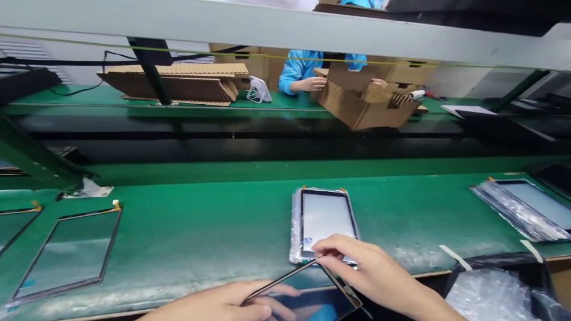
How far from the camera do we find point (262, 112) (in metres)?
1.150

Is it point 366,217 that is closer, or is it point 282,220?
point 282,220

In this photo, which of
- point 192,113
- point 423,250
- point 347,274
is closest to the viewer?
point 347,274

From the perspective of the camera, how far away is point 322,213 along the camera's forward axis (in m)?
0.430

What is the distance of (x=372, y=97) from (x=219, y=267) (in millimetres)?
1187

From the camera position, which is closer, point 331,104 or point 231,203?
point 231,203

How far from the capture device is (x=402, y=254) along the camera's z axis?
0.417 metres

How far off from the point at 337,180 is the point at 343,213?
180mm

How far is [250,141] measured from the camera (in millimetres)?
1365

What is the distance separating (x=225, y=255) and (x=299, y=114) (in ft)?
3.400

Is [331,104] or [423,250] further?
[331,104]

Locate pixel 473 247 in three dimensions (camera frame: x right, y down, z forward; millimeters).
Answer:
(460, 283, 456)

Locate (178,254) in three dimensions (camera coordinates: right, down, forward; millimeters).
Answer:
(-218, 254, 368)

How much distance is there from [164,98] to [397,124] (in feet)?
3.766

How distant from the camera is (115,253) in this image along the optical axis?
356mm

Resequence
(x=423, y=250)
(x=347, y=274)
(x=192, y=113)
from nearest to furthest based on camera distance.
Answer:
(x=347, y=274)
(x=423, y=250)
(x=192, y=113)

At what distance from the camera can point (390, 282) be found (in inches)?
7.37

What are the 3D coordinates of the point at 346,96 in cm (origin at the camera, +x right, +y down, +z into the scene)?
(28.5, -40.1, 91.7)

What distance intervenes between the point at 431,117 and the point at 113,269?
65.37 inches

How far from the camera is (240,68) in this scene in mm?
1013

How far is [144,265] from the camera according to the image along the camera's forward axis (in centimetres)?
34.4

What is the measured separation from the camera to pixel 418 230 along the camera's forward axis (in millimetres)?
479

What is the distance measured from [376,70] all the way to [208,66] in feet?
3.410
